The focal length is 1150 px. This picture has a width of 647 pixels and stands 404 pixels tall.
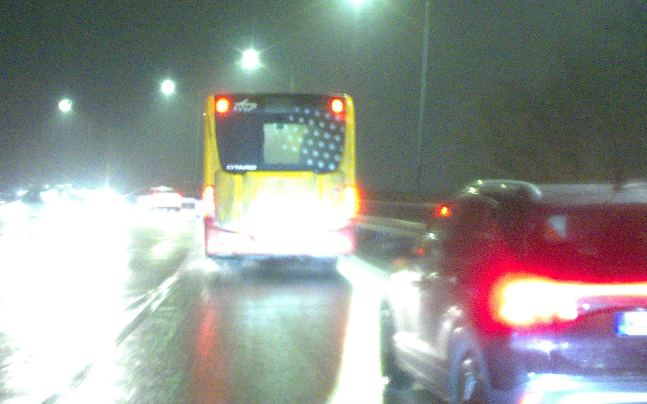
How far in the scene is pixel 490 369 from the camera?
18.5ft

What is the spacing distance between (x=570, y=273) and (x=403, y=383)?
13.2 feet

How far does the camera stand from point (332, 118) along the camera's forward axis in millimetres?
18538

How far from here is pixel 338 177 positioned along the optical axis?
18.6 m

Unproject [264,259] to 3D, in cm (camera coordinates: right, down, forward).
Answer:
(-92, 99, 1858)

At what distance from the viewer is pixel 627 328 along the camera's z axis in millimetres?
5093

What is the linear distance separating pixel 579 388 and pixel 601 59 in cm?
3476

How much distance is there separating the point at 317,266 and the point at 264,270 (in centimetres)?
86

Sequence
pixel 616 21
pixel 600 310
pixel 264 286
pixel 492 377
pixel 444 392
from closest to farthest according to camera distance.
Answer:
pixel 600 310
pixel 492 377
pixel 444 392
pixel 264 286
pixel 616 21

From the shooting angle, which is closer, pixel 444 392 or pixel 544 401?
pixel 544 401

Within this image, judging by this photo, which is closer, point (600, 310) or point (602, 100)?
point (600, 310)

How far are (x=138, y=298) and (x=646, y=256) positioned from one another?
38.0 feet

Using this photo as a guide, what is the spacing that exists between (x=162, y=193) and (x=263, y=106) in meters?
49.3

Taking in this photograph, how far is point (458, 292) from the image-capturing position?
23.2 feet

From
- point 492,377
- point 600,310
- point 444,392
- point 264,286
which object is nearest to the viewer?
point 600,310

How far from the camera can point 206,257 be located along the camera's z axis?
61.0 feet

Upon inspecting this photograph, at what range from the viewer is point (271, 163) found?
726 inches

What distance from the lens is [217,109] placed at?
18.4m

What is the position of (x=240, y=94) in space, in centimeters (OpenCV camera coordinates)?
(-129, -164, 1841)

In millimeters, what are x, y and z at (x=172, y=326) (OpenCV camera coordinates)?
(-1669, 1437, 12961)

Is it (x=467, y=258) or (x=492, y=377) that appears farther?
(x=467, y=258)

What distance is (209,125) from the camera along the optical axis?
18.4m

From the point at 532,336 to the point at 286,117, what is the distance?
530 inches
